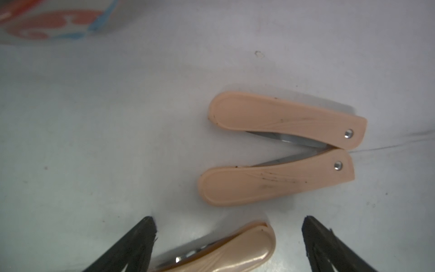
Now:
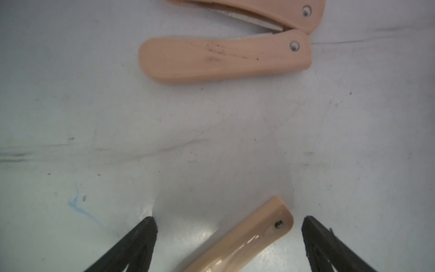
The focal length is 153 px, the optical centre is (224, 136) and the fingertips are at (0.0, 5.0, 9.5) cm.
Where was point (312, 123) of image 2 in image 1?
[351, 223]
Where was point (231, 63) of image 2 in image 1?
[282, 188]
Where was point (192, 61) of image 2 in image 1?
[248, 189]
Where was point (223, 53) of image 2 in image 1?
[275, 180]
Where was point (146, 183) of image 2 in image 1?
out of view
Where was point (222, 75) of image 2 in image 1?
[273, 197]
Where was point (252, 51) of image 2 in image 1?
[301, 175]
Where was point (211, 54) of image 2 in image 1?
[265, 182]
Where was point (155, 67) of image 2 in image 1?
[215, 197]
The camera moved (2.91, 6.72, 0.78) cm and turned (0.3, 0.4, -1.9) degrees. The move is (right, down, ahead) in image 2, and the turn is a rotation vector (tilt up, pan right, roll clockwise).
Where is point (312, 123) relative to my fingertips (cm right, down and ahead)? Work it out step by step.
Match in image 1: (351, 223)
Lens distortion: small
Corrected for the turn = (351, 223) rotated by (-0.3, -0.4, 1.9) degrees = (347, 228)
Parallax in y = 228 - 123 = 105 px
Pixels from centre = 228 - 136 = 92 px
Depth = (focal length × move down - pixels from centre × move ahead) / parallax = (153 × 6.72 - 92 × 0.78) / 105 = (1028.16 - 71.76) / 105 = 956.4 / 105 = 9.1 cm
Right of the camera = (x - centre x) × depth / focal length = (312 - 224) × 9.1 / 153 = 5.2 cm
Down from the camera = (y - centre y) × depth / focal length = (123 - 136) × 9.1 / 153 = -0.8 cm
Offset = (right, down, depth) - fingertips = (5.2, -0.8, 9.1) - (0.0, 5.0, 9.5) = (5.2, -5.8, -0.4) cm
Between the fingers? no
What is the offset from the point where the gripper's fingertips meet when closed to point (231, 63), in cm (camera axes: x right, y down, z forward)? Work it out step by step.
Match in image 1: (282, 188)
Lens distortion: small
Corrected for the turn = (282, 188) rotated by (-0.3, -0.4, 1.9) degrees = (279, 191)
Parallax in y = 191 - 63 = 128 px
Pixels from centre = 191 - 136 = 55 px
Depth = (focal length × move down - pixels from centre × move ahead) / parallax = (153 × 6.72 - 55 × 0.78) / 128 = (1028.16 - 42.9) / 128 = 985.26 / 128 = 7.7 cm
Right of the camera ≈ 0.3 cm
Down from the camera ≈ -3.4 cm
Offset = (right, down, depth) - fingertips = (0.3, -3.4, 7.7) - (0.0, 5.0, 9.5) = (0.3, -8.4, -1.8) cm
Between the fingers? no
